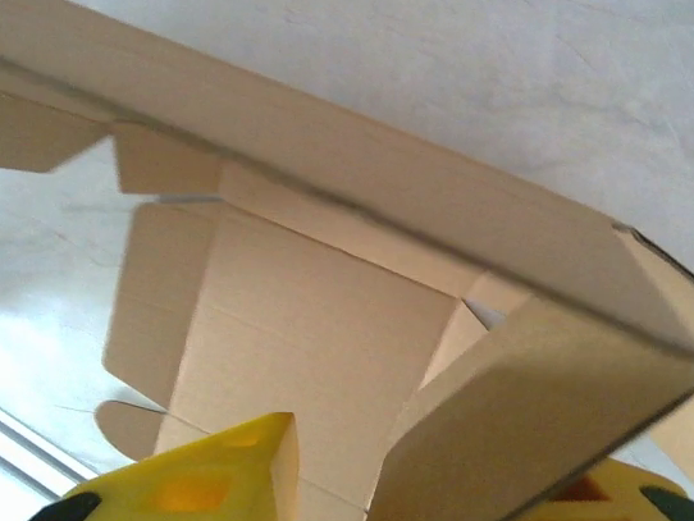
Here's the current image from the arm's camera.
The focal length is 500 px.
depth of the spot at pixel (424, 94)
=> Somewhere near 24.6 centimetres.
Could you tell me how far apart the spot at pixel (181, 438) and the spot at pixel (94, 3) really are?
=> Somewhere around 26.6 centimetres.
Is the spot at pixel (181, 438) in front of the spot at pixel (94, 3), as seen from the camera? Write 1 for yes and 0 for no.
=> 0
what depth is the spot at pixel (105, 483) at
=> Its depth is about 6.8 centimetres.
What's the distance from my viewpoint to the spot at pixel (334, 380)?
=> Roughly 29.3 centimetres from the viewpoint.
